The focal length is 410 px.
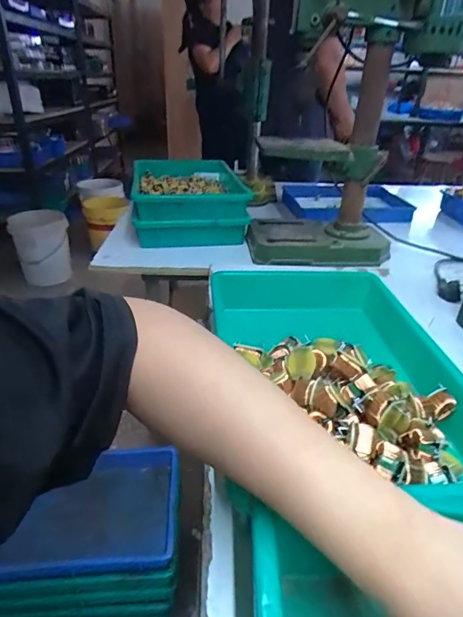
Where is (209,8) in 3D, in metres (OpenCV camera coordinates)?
(-0.122, -1.672, 2.265)

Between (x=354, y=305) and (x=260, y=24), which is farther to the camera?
(x=260, y=24)

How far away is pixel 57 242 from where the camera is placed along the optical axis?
2.302 meters

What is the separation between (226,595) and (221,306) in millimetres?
383

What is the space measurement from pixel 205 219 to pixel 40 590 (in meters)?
0.788

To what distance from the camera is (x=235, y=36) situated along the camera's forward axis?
223.7cm

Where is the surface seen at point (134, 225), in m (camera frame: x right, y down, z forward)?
(-0.194, -0.167, 0.819)

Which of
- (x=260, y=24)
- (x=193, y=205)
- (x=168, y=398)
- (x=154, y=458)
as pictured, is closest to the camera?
(x=168, y=398)

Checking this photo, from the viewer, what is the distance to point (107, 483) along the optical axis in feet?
3.064

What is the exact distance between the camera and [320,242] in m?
0.823

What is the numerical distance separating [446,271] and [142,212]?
0.609m

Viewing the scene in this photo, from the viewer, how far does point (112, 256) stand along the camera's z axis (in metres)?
0.880

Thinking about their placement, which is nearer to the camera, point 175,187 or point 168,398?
point 168,398

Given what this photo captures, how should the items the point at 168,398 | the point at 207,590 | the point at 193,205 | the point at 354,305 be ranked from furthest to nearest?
the point at 193,205
the point at 354,305
the point at 207,590
the point at 168,398

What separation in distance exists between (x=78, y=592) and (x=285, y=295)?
703mm

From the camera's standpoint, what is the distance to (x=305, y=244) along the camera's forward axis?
0.822 meters

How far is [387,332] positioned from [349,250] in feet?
0.980

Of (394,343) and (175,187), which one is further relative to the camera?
(175,187)

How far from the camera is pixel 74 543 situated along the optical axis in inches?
32.64

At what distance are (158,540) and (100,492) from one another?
0.667ft

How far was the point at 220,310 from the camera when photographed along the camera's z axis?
608mm

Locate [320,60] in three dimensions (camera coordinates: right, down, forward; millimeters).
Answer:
(228, -635, 1040)

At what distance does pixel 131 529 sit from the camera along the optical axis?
83.4 cm
